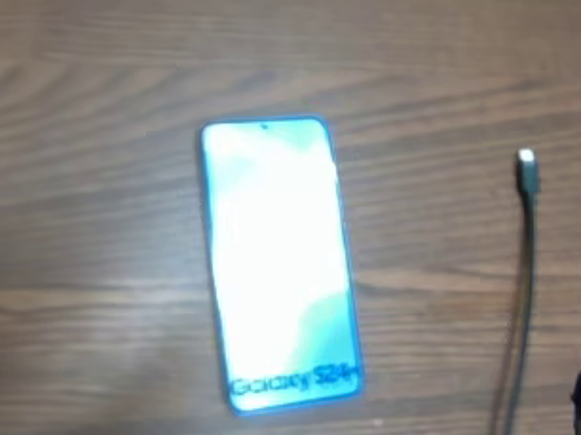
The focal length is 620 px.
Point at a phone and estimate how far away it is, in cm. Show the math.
Pixel: (278, 236)
Opposite edges: (261, 120), (297, 404)
Apparent size = sqrt((297 - 261)^2 + (404 - 120)^2) = 286 px
Physical size: about 15.6 cm
Distance = focal length * physical size / apparent size = 620 * 15.6 / 286 = 33.8 cm
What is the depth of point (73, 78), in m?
0.348
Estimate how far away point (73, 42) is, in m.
0.353
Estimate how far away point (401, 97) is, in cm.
38.7
